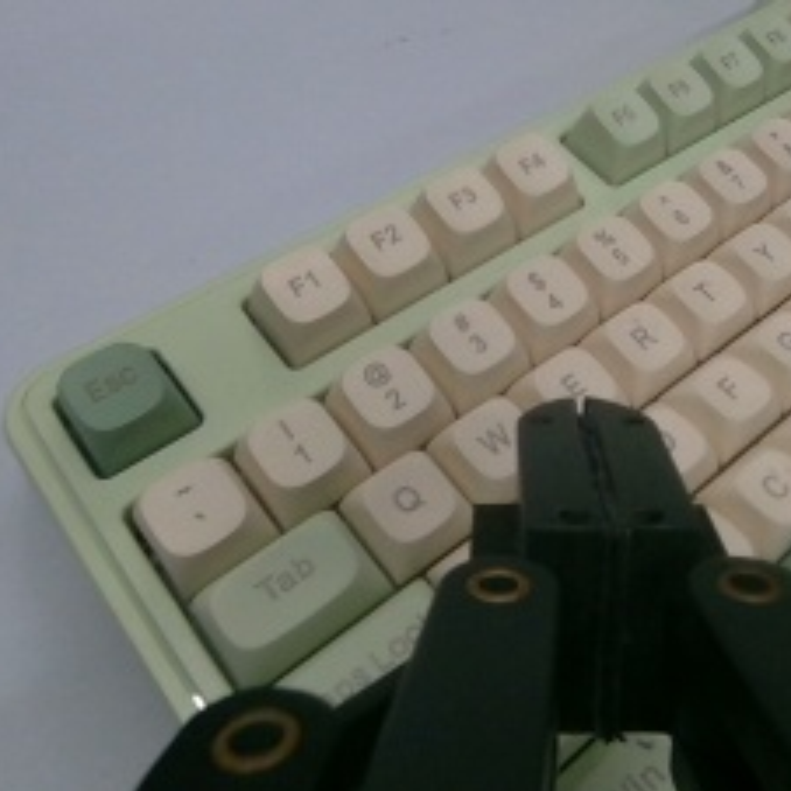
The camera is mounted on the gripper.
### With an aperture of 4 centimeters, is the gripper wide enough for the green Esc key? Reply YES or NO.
YES.

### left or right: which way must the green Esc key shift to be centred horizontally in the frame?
Right.

